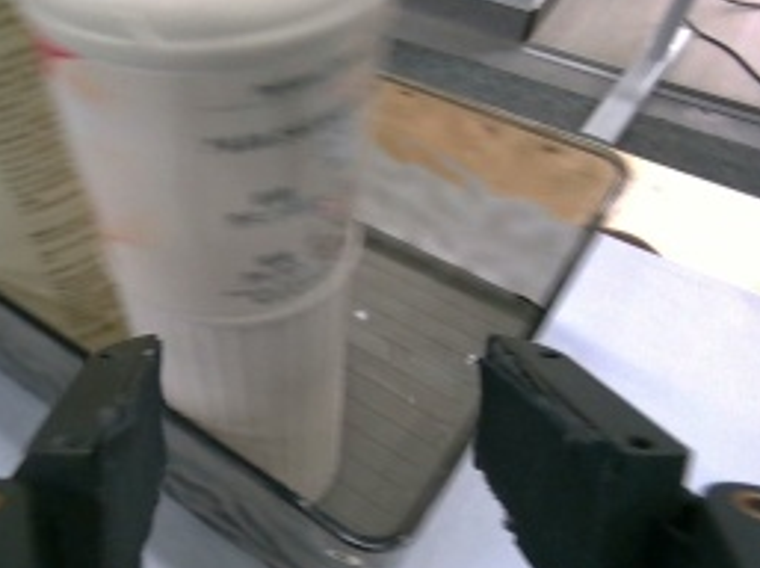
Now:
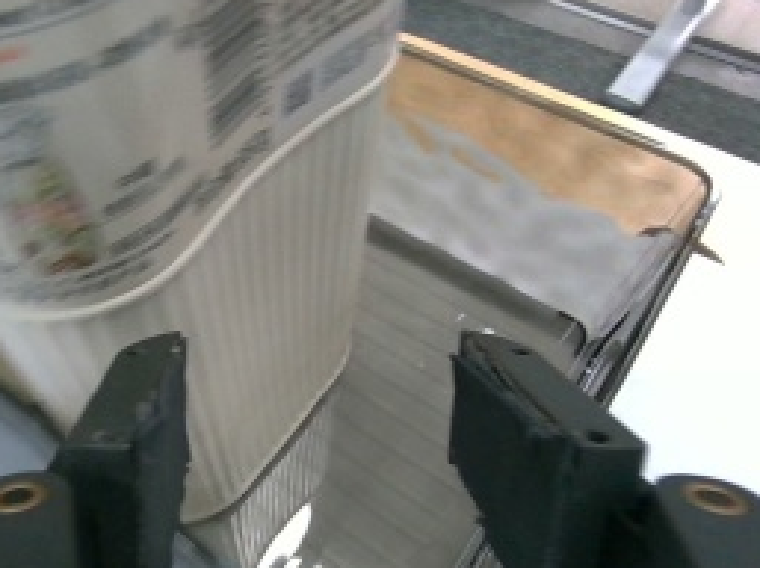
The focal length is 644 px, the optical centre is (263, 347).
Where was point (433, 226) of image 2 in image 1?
[406, 226]
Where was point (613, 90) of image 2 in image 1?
[587, 130]
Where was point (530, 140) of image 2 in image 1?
[481, 145]
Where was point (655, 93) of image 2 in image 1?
[626, 133]
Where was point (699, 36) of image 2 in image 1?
[665, 81]
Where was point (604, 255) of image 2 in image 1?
[549, 242]
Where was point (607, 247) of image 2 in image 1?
[549, 233]
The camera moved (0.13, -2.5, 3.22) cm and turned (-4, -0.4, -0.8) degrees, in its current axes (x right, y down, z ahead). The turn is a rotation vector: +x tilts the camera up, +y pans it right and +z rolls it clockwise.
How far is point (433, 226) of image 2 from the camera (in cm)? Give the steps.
In image 1: (406, 226)
Lens distortion: small
Without the rotation = (406, 226) rotated by (4, 0.4, 0.8) degrees = (415, 181)
Shift in y = 181 - 226 = -45 px
Pixels from centre = 181 - 347 = -166 px
Depth = (focal length * move down - pixels from centre * move ahead) / shift = (644 * (-2.5) - (-166) * 3.22) / (-45) = (-1610 - (-534.52)) / (-45) = -1075.48 / (-45) = 23.9 cm
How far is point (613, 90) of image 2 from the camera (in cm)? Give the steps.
In image 1: (587, 130)
Lens distortion: small
Without the rotation = (587, 130) rotated by (4, 0.4, 0.8) degrees = (605, 83)
Shift in x = 605 - 613 = -8 px, too small to triangulate
Estimated depth: about 119.8 cm
